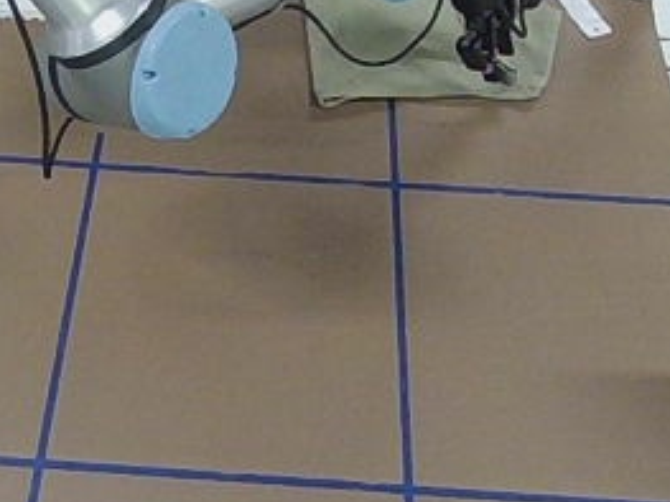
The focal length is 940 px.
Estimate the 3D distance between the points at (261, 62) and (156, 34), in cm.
61.5
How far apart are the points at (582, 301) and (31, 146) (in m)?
0.729
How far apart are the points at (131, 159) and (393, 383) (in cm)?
45.1
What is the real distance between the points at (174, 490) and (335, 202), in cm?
42.2
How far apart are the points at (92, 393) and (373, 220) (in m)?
0.415
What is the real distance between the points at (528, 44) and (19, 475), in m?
0.923
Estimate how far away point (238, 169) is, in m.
1.249
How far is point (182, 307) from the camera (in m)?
1.127
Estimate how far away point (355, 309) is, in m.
1.127
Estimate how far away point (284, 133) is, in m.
1.284
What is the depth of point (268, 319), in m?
1.118
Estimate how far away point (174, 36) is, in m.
0.764
